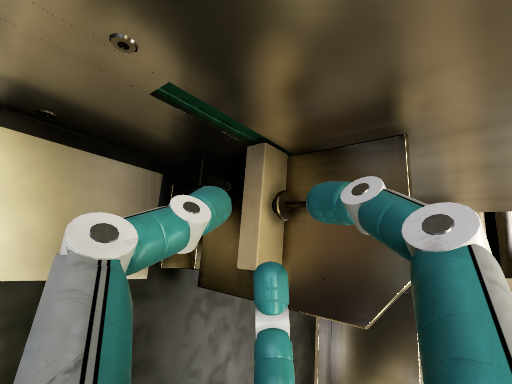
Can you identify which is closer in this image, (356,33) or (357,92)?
(356,33)

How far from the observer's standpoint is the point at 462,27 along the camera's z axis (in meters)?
0.126

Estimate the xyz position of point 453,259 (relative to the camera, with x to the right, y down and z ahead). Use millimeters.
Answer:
(44, 15, 62)

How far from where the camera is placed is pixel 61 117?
25.0 cm

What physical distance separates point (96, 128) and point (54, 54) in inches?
4.33

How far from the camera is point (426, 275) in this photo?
6.3 cm

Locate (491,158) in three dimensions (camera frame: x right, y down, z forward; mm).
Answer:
(226, -32, 268)

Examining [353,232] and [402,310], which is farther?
[402,310]

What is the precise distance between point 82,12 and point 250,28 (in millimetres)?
81

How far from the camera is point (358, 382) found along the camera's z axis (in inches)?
23.66

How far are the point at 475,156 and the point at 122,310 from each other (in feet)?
1.049

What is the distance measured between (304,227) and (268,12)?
18.0cm

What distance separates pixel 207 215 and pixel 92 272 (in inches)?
1.84

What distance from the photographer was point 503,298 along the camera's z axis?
2.11 inches

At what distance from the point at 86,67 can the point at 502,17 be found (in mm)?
219

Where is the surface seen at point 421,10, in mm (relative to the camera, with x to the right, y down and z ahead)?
(71, -77, 119)

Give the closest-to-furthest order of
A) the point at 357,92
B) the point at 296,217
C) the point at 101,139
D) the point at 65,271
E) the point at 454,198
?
the point at 65,271 → the point at 357,92 → the point at 296,217 → the point at 101,139 → the point at 454,198

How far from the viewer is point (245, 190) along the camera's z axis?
265mm

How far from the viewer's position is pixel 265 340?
12.6 centimetres

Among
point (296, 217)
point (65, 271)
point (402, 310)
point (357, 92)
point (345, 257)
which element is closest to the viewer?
point (65, 271)

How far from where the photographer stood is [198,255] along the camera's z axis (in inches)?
13.52

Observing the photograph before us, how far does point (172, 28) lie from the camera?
139 millimetres
